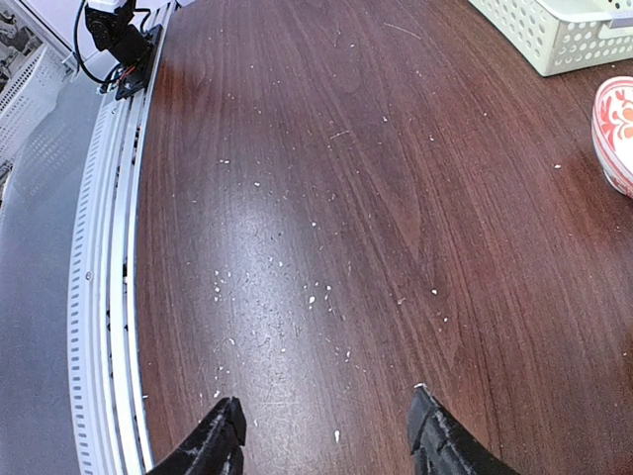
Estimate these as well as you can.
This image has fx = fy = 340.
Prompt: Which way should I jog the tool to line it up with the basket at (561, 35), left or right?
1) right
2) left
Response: 1

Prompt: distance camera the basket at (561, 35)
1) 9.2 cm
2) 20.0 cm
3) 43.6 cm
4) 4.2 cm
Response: 2

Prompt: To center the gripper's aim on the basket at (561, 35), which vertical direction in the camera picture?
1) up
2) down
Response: 1

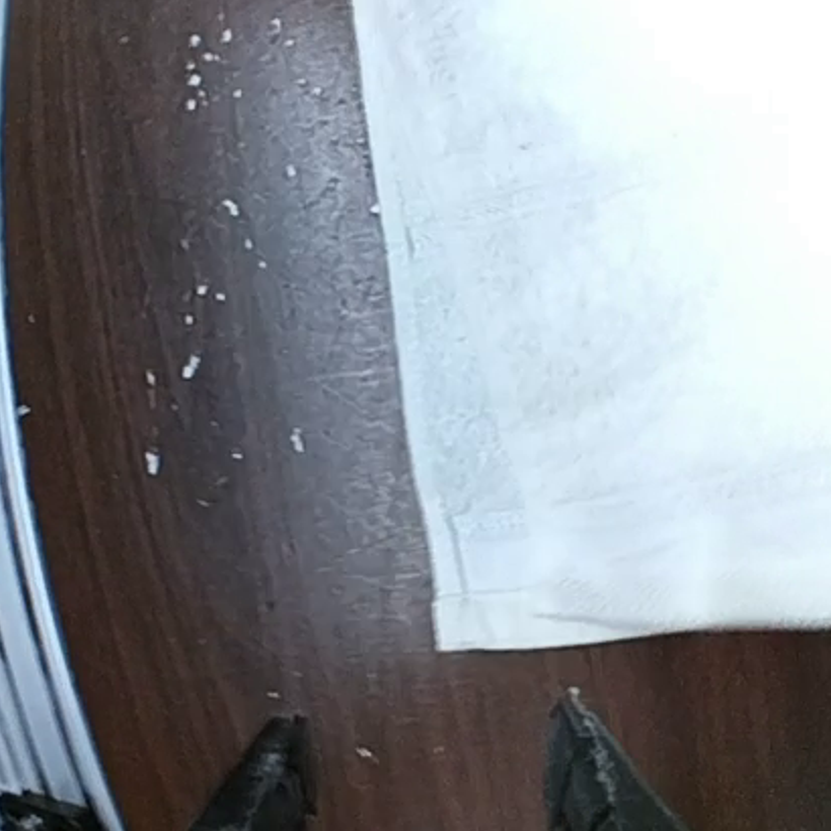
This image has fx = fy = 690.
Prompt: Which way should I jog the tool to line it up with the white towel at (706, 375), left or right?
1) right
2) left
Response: 1

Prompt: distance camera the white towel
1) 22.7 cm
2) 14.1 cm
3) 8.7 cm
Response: 2

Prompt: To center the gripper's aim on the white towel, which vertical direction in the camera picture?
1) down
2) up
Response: 2

